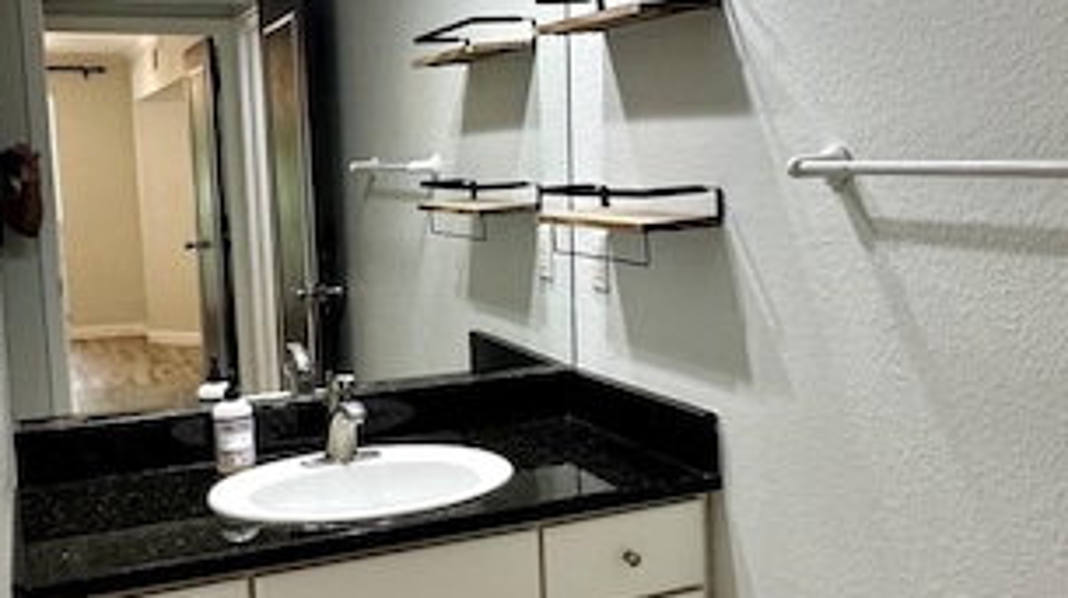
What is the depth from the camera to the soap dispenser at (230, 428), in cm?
212.3
